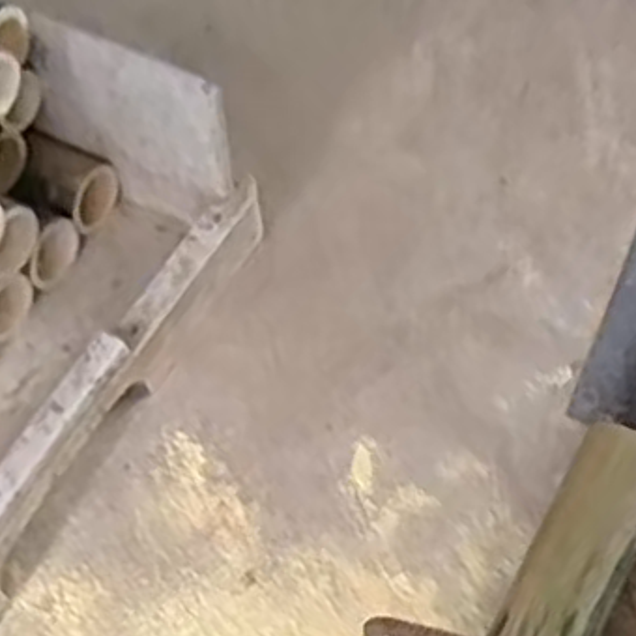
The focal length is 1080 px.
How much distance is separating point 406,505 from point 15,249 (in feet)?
1.284

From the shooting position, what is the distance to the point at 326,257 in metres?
1.038

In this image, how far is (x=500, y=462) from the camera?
35.36 inches

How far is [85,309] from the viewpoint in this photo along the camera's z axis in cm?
99.8

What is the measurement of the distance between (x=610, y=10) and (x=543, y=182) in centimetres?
25.7

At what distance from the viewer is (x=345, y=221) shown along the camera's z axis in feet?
3.493

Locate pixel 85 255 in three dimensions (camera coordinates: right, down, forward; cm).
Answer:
(-20.9, -5.6, 103.6)

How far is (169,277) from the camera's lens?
0.937 m

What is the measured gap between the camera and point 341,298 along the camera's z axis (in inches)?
39.87

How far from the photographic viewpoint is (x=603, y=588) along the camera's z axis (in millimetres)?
590

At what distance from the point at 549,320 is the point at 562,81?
0.306m

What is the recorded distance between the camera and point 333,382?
37.56 inches

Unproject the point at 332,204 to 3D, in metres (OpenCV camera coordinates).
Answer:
(0.016, -0.110, 1.075)

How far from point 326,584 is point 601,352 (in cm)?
32.5

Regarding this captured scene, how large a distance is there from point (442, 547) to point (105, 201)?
0.450m

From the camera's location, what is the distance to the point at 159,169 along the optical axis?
3.242 ft

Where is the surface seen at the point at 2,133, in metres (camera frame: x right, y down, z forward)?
(-0.264, -0.156, 0.979)

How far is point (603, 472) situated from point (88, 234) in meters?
0.593
